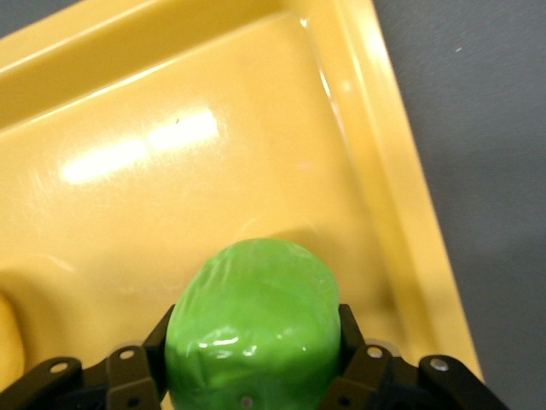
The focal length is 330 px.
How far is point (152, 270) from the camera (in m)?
0.19
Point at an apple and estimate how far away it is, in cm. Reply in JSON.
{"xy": [252, 328], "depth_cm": 10.6}
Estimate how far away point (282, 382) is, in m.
0.10
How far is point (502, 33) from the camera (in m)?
0.15
